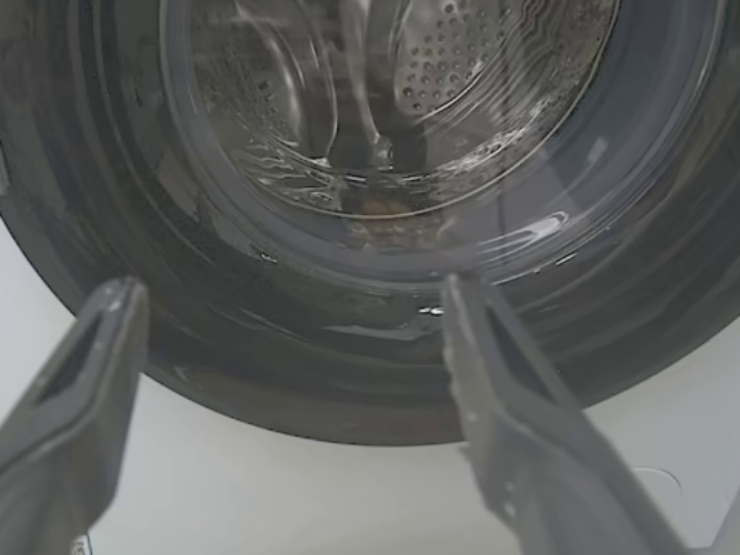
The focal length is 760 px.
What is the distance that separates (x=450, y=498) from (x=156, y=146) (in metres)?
0.368

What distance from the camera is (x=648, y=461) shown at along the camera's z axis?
0.625m

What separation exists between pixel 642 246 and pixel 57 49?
355 mm

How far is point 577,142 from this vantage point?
49.1 cm

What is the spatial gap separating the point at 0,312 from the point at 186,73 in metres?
0.186

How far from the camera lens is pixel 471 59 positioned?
46.5 centimetres

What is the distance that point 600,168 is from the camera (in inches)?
19.01

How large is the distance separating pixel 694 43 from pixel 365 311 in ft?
0.804

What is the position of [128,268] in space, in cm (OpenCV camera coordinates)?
(-13.3, -0.5, 40.8)

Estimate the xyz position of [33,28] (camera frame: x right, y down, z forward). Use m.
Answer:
(-0.157, -0.117, 0.339)

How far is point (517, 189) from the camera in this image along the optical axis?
0.502 m

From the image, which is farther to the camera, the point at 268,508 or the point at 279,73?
the point at 268,508

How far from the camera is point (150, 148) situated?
1.310ft

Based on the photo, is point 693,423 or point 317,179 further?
point 693,423

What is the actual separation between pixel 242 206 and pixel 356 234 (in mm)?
81

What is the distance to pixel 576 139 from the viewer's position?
0.491 m

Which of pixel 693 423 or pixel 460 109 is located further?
pixel 693 423

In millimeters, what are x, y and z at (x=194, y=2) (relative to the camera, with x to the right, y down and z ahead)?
(-92, -145, 386)

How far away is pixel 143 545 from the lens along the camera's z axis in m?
0.573

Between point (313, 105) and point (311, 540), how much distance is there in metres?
0.348

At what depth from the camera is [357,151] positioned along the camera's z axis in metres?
0.479
